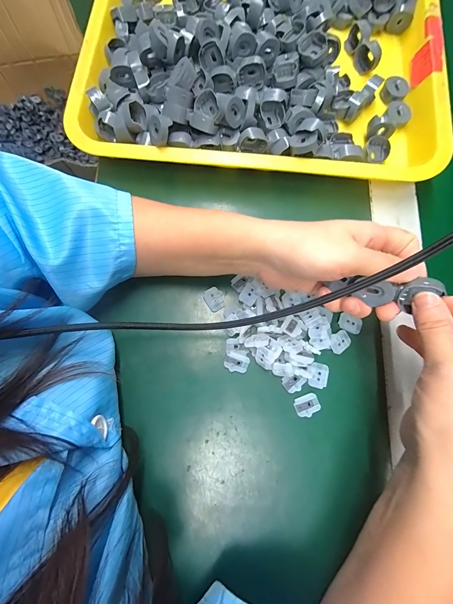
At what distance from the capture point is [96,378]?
20.7 cm

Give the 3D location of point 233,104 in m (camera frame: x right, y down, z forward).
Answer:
(0.006, -0.194, 0.268)

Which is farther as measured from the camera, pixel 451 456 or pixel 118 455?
pixel 118 455

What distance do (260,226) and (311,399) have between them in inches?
6.16

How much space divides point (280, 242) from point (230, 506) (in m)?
0.218

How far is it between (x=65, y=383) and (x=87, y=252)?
100 millimetres

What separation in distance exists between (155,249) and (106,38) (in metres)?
0.276

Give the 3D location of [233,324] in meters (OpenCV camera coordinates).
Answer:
(0.005, 0.018, 0.214)

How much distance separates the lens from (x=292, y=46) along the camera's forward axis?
0.295 m

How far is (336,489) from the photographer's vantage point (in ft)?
0.772

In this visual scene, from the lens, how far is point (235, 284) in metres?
0.267

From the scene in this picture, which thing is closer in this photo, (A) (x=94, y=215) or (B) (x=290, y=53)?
(A) (x=94, y=215)

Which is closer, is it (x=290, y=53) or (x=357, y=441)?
(x=357, y=441)

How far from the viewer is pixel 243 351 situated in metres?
0.252

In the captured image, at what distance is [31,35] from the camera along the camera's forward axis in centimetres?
79.2

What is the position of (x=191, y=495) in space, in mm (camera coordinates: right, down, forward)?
(-30, 164, 233)

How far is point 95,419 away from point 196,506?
0.115 meters

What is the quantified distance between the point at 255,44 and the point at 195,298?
26.3 centimetres

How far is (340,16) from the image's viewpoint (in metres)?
0.330

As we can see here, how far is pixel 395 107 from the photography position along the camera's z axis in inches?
11.98

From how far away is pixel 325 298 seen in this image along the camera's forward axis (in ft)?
0.585

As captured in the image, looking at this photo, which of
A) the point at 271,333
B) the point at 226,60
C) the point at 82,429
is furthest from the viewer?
the point at 226,60

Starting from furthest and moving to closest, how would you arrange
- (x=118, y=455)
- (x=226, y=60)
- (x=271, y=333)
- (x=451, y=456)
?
(x=226, y=60), (x=271, y=333), (x=118, y=455), (x=451, y=456)
